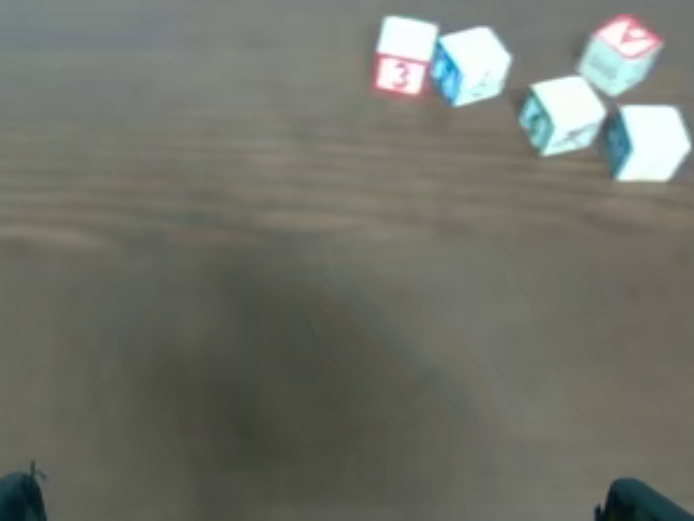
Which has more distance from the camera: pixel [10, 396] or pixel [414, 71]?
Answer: pixel [414, 71]
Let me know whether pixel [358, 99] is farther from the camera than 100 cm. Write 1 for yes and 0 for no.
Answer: 0
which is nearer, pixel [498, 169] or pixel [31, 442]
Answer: pixel [31, 442]
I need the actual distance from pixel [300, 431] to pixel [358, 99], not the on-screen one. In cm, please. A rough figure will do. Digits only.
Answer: 20
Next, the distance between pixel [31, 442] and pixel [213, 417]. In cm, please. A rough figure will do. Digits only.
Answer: 8
